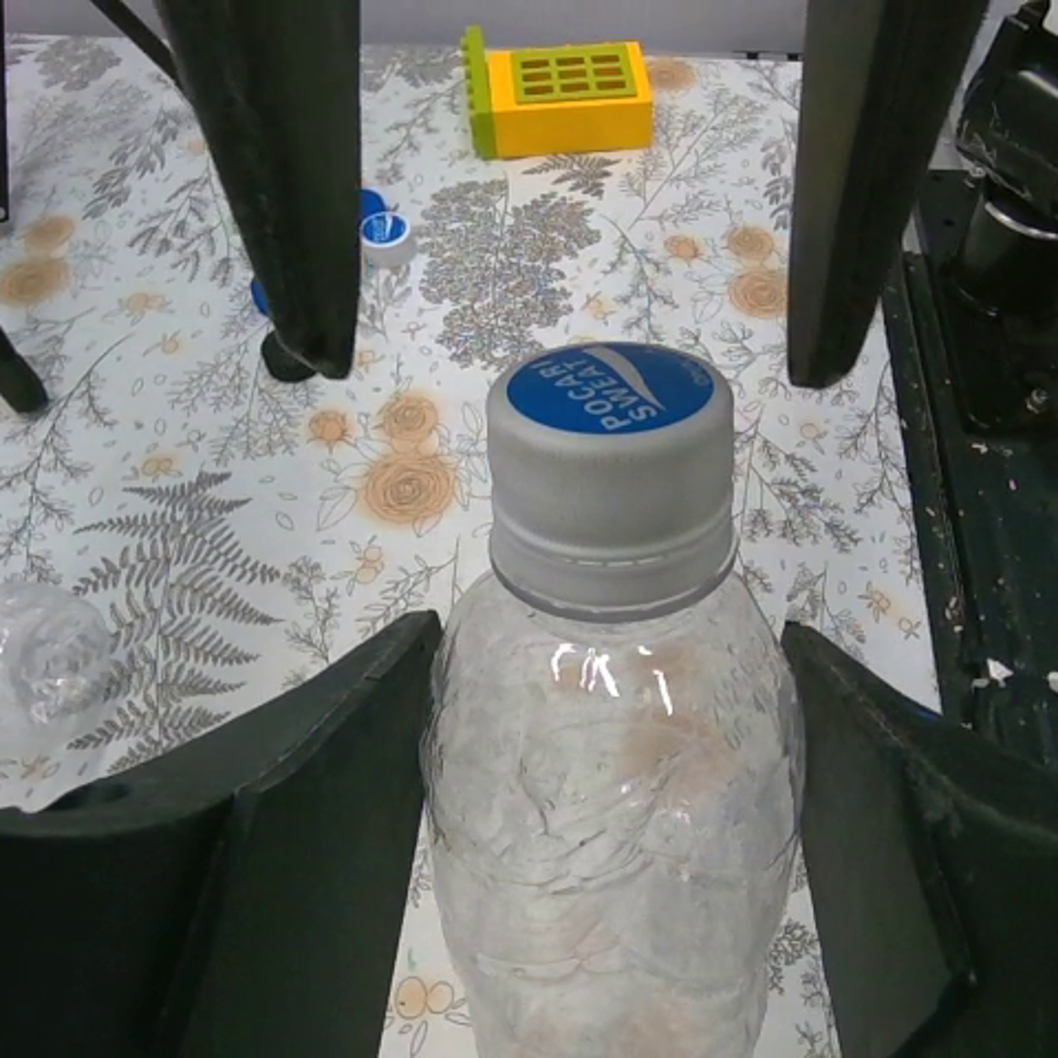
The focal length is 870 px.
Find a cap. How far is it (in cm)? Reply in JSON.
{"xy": [616, 430], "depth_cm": 9.4}
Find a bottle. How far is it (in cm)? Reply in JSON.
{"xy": [616, 750], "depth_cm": 11.0}
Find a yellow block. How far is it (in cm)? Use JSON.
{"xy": [560, 126], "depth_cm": 52.2}
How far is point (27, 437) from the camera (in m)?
0.415
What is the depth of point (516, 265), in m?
0.483
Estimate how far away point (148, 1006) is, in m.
0.065
